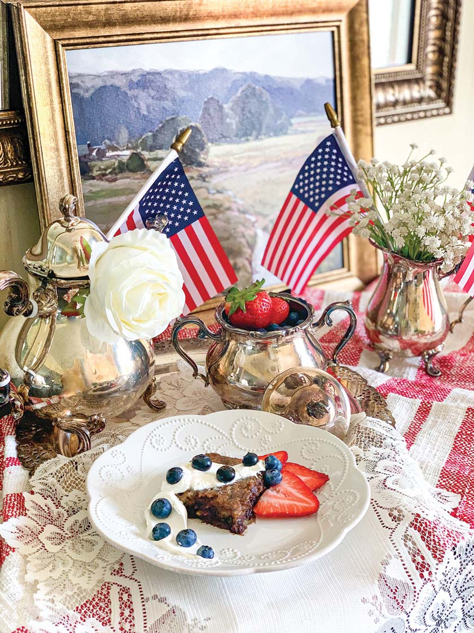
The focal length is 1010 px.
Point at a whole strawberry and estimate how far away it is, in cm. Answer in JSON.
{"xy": [249, 307], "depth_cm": 88.6}
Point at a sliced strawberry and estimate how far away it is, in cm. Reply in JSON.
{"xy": [287, 499], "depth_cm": 75.9}
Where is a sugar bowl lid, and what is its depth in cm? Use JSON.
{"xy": [309, 399], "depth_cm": 83.8}
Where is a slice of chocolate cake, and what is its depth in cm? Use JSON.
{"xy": [225, 500], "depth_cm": 75.3}
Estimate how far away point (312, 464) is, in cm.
79.9
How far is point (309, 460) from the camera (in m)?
0.80
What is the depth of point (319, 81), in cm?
114.2
